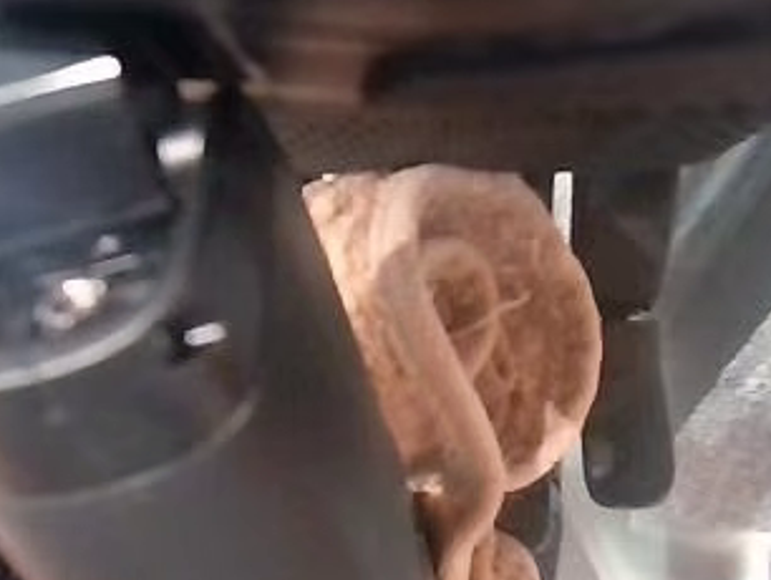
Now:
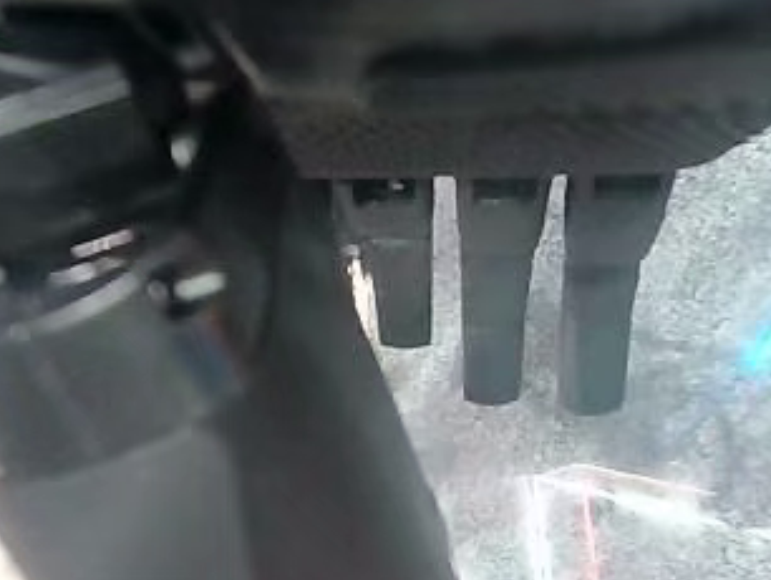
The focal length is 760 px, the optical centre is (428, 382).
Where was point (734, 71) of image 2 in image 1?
on the gripper
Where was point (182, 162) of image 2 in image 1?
on the gripper
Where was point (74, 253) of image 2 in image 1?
moved
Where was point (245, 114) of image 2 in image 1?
on the gripper
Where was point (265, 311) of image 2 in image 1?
on the gripper
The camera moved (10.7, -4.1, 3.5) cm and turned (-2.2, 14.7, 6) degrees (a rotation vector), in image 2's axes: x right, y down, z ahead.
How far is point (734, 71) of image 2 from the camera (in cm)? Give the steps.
Match in image 1: it moves with the camera, so can't triangulate
Estimated depth ≈ 6.4 cm
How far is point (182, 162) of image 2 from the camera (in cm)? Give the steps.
Match in image 1: it moves with the camera, so can't triangulate
Estimated depth ≈ 5.9 cm
